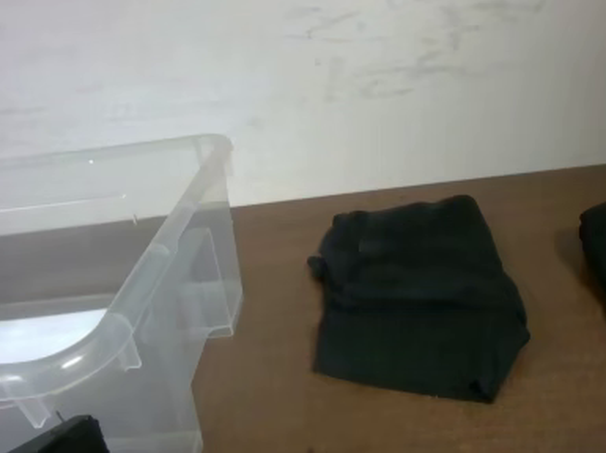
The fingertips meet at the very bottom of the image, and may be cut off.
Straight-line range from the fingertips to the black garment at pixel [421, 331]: 26 centimeters.
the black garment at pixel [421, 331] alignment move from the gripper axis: Right 5 centimeters, down 12 centimeters.
